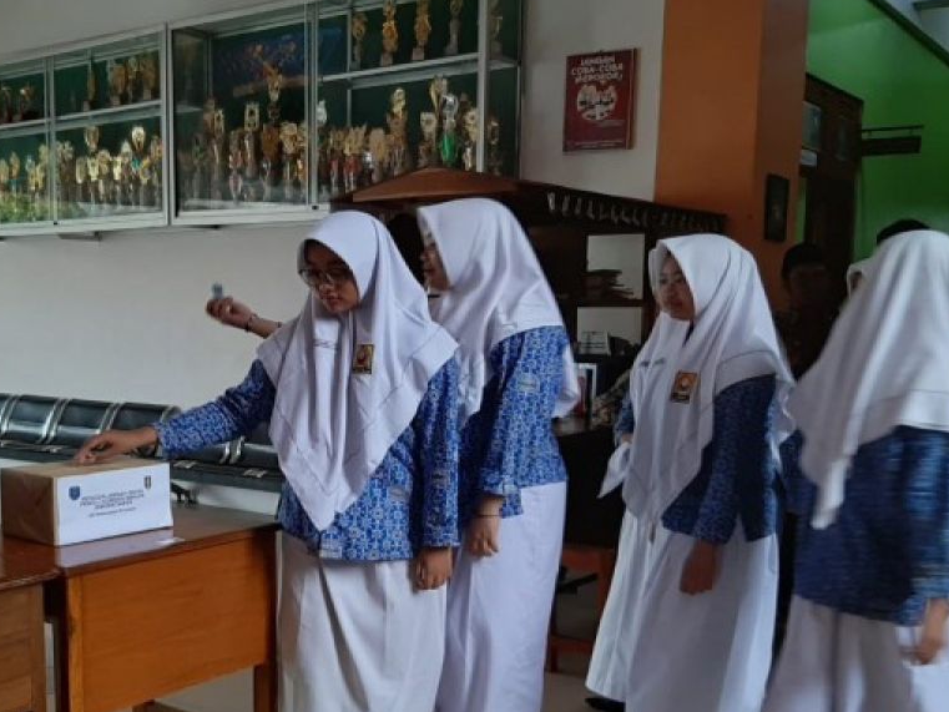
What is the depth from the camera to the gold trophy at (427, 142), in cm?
478.1
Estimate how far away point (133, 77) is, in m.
5.809
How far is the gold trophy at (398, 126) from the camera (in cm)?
489.1
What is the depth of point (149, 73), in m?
5.719
